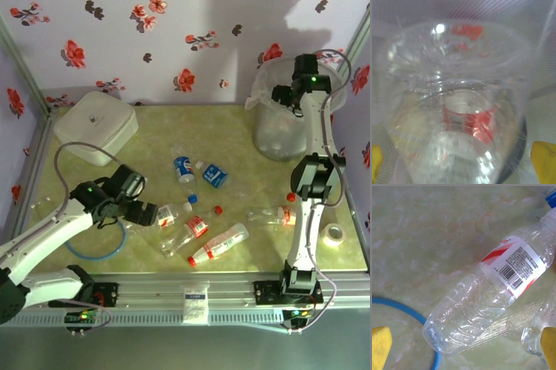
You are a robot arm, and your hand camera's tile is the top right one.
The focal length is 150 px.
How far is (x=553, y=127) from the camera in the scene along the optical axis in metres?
0.286

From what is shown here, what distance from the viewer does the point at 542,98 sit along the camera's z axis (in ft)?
0.966

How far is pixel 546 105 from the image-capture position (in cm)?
29.2

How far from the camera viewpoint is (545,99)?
29.4cm

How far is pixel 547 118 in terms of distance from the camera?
0.288 meters

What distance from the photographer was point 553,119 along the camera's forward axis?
288mm

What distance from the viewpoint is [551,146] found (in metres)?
0.086

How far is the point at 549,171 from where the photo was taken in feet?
0.264

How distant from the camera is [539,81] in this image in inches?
11.81
